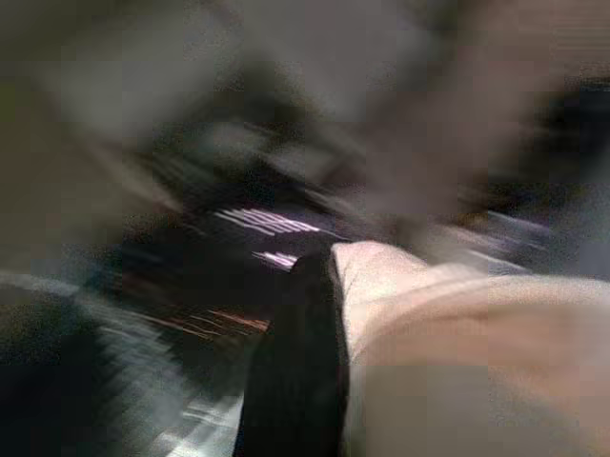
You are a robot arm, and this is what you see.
Not the pixel distance, the real one: how far is the spot at pixel (417, 321) from the spot at pixel (430, 290)? Answer in a sentence.
A string stretched from the spot at pixel (417, 321) to the spot at pixel (430, 290) would measure 8mm.
Judge whether the spot at pixel (312, 327) lies more than 100mm away from the camera.
no
The spot at pixel (524, 320) is how far from the camera? Answer in a sentence.
The z-distance from the camera to the spot at pixel (524, 320) is 62mm.
Depth to the spot at pixel (326, 306), please. Answer in a sentence.
In this image, the depth of the spot at pixel (326, 306) is roughly 73mm.
What is the distance between the camera and the spot at pixel (411, 294)? Answer in a sentence.
Measured from the camera, the spot at pixel (411, 294) is 69mm away.
What is the direct line distance between the spot at pixel (524, 320) and the spot at pixel (312, 327)? Answer in a sentence.
The 3D distance between the spot at pixel (524, 320) and the spot at pixel (312, 327) comes to 35mm.
Guess how far the spot at pixel (417, 321) is from the lens. Answer in a sentence.
The spot at pixel (417, 321) lies at roughly 64mm from the camera.
